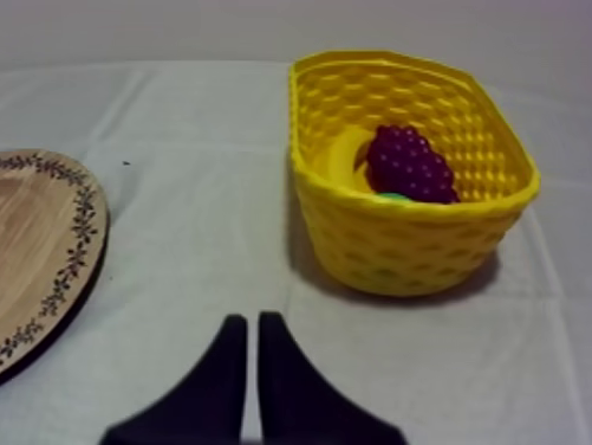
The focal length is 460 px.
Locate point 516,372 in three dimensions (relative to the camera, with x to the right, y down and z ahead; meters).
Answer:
(0.160, 0.107, 0.291)

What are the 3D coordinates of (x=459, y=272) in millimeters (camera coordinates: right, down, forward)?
(116, 36, 313)

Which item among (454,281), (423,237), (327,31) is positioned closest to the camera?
(423,237)

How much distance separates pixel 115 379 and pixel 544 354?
30.8cm

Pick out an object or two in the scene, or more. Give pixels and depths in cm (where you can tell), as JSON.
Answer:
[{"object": "cloth", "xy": [181, 249], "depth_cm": 36.3}, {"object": "pale banana", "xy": [344, 160], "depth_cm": 42.1}, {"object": "pear", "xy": [395, 198]}, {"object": "yellow basket", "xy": [417, 255], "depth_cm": 28.8}]

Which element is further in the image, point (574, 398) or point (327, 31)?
point (327, 31)

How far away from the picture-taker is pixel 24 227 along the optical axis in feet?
1.196

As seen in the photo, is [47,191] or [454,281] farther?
[47,191]

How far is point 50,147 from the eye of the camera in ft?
1.508

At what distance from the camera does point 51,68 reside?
23.97 inches

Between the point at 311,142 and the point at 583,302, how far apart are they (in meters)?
0.283

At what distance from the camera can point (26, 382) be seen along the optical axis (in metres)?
0.264

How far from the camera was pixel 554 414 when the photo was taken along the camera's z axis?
26.5 cm

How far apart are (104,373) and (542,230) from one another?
397 millimetres

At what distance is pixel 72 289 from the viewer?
1.021 ft

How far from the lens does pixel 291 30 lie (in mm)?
589

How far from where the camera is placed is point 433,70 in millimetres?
407

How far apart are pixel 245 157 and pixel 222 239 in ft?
0.364
